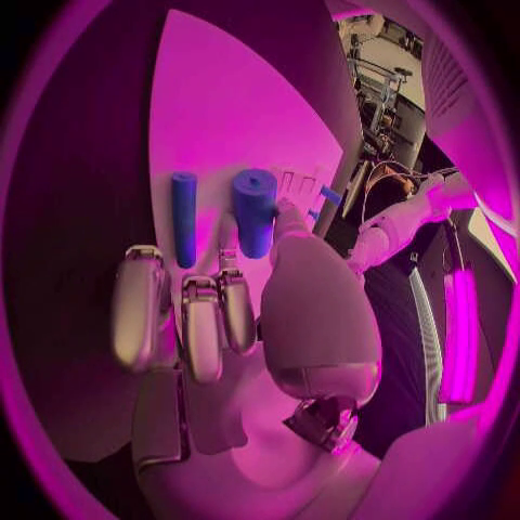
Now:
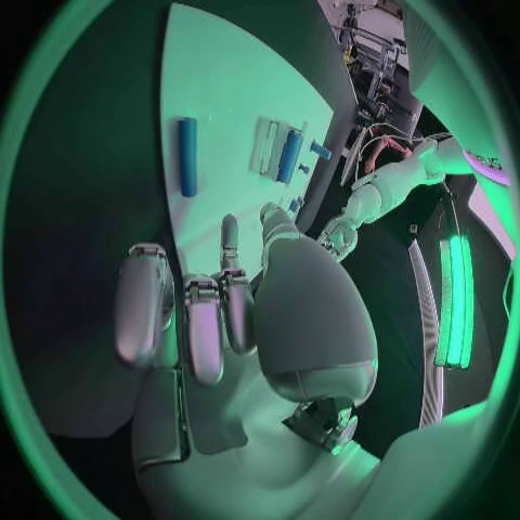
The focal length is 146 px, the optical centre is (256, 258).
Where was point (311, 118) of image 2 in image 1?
[322, 161]
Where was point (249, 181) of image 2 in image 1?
hidden
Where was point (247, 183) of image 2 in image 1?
hidden
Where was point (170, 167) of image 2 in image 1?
[163, 236]
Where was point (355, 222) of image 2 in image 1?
[362, 266]
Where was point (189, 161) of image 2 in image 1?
[185, 236]
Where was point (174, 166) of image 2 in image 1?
[169, 234]
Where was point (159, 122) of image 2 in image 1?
[148, 181]
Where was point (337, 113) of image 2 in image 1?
[346, 151]
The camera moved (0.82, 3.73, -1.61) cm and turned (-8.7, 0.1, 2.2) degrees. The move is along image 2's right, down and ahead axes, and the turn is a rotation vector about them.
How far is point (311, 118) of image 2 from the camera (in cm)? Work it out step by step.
Match in image 1: (322, 161)
Lens distortion: too large to triangulate
Depth by eye ≈ 21.4 cm
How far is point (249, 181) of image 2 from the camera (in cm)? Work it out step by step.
Match in image 1: hidden, so can't triangulate
Depth by eye ≈ 18.6 cm
